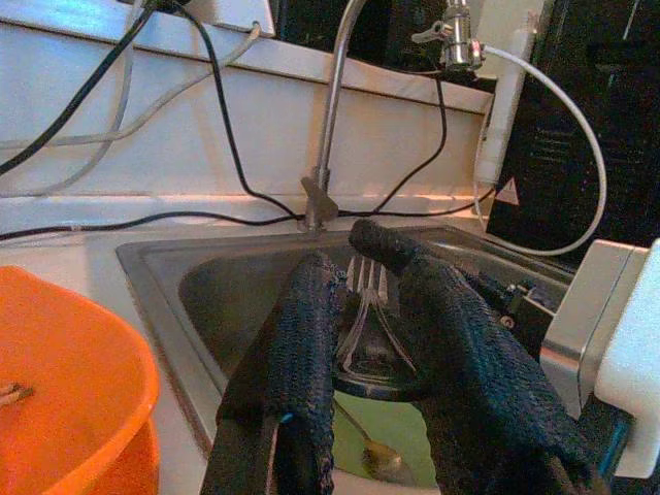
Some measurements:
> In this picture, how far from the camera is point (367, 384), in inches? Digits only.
3.3
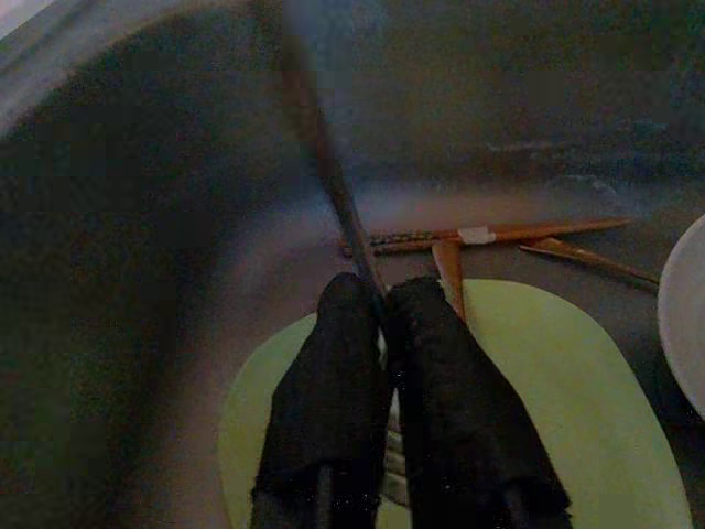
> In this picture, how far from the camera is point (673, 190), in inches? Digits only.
12.5
